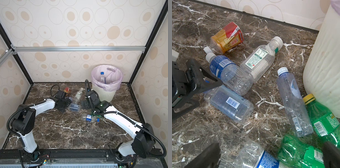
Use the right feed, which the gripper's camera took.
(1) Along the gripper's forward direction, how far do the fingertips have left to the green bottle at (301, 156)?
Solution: 0.078 meters
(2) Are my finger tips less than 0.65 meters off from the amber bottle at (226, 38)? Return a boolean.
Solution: True
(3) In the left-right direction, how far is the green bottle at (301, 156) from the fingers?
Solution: 0.067 meters to the right
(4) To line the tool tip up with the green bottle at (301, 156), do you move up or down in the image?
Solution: Down
